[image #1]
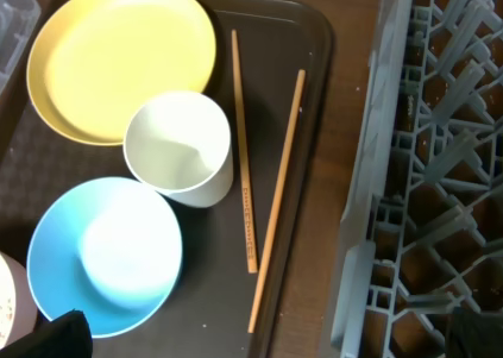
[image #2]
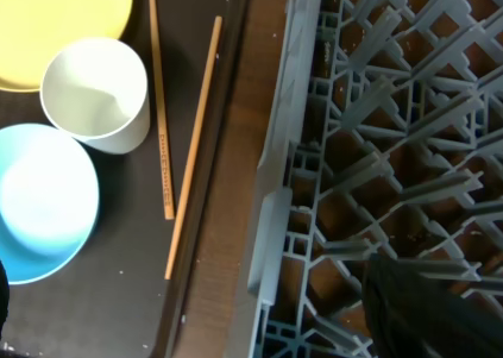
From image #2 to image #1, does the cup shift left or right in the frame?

right

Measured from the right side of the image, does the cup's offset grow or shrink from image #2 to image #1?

shrink

